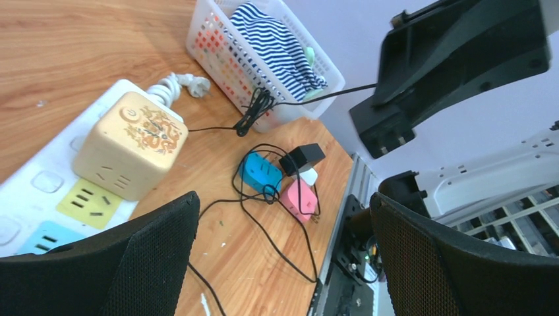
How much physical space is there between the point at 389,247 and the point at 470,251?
4.6 centimetres

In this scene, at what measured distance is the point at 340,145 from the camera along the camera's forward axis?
734mm

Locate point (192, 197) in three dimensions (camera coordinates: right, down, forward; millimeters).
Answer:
(-45, 18, 138)

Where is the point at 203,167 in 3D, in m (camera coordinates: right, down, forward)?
(-0.102, 0.008, 0.356)

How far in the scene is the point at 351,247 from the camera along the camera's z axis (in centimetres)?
48.7

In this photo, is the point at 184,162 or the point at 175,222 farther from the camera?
the point at 184,162

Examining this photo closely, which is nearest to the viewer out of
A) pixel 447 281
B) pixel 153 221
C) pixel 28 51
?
pixel 447 281

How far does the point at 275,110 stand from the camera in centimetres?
43.1

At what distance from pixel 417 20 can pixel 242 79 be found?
26.6cm

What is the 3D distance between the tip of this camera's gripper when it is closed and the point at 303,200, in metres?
0.303

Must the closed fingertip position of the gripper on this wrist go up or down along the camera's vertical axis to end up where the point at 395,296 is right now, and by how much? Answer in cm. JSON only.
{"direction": "down", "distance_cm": 3.5}

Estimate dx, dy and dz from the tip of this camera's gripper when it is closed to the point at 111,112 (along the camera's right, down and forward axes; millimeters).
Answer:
(-120, -52, 48)

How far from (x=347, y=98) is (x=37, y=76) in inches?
24.55

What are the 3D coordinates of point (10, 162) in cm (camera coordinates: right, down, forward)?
(-21.0, 0.2, 21.5)

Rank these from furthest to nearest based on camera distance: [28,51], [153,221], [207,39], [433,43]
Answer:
1. [207,39]
2. [28,51]
3. [433,43]
4. [153,221]

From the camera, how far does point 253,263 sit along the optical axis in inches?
13.08

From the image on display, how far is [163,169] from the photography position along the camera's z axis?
0.205 metres

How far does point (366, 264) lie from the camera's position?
0.502 meters

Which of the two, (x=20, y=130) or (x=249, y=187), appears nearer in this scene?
(x=20, y=130)

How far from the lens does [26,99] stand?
0.812ft

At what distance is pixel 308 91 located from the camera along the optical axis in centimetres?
65.0

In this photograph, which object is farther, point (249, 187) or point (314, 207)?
point (314, 207)

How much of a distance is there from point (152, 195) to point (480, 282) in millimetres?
285

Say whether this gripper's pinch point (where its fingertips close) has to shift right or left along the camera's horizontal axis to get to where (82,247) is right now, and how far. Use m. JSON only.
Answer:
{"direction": "left", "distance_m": 0.053}

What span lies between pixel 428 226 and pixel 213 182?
293 mm

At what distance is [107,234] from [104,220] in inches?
5.87

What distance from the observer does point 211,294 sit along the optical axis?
275 millimetres
